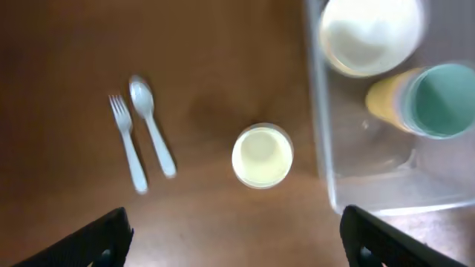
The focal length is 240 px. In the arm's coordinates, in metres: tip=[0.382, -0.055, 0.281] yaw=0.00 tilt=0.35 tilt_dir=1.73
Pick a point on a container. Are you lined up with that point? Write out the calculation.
Container: at (319, 111)
Going straight down, the gripper lands at: (247, 141)
Gap right in the picture ~ 0.110 m
Gap up in the picture ~ 0.039 m
Picture right, in the arm's axes = (cos(yaw), sin(yaw)) = (cos(0.00), sin(0.00)) = (1.000, 0.000)
Picture up, in the arm's axes = (-sin(yaw), cos(yaw)) = (0.000, 1.000)
Move = gap right * picture right + gap up * picture up = 0.110 * (1.000, 0.000) + 0.039 * (0.000, 1.000) = (0.110, 0.039) m
Goal = tip + move = (0.382, -0.055) + (0.110, 0.039) = (0.492, -0.016) m
Distance to move = sqrt(0.110**2 + 0.039**2) = 0.117 m
Lined up (within 0.02 m)? 0.117 >= 0.02, so no
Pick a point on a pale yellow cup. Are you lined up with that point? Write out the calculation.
Pale yellow cup: at (261, 155)
Going straight down, the gripper lands at: (247, 141)
Gap right in the picture ~ 0.018 m
Gap up in the picture ~ -0.018 m
Picture right, in the arm's axes = (cos(yaw), sin(yaw)) = (cos(0.00), sin(0.00)) = (1.000, 0.000)
Picture up, in the arm's axes = (-sin(yaw), cos(yaw)) = (0.000, 1.000)
Move = gap right * picture right + gap up * picture up = 0.018 * (1.000, 0.000) + (-0.018) * (0.000, 1.000) = (0.018, -0.018) m
Goal = tip + move = (0.382, -0.055) + (0.018, -0.018) = (0.400, -0.073) m
Distance to move = sqrt(0.018**2 + (-0.018)**2) = 0.025 m
Lined up (within 0.02 m)? 0.025 >= 0.02, so no
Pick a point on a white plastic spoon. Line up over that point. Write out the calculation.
White plastic spoon: at (151, 127)
Going straight down, the gripper lands at: (247, 141)
Gap right in the picture ~ -0.159 m
Gap up in the picture ~ 0.009 m
Picture right, in the arm's axes = (cos(yaw), sin(yaw)) = (cos(0.00), sin(0.00)) = (1.000, 0.000)
Picture up, in the arm's axes = (-sin(yaw), cos(yaw)) = (0.000, 1.000)
Move = gap right * picture right + gap up * picture up = -0.159 * (1.000, 0.000) + 0.009 * (0.000, 1.000) = (-0.159, 0.009) m
Goal = tip + move = (0.382, -0.055) + (-0.159, 0.009) = (0.223, -0.046) m
Distance to move = sqrt((-0.159)**2 + 0.009**2) = 0.159 m
Lined up before moving (within 0.02 m)? 0.159 >= 0.02, so no
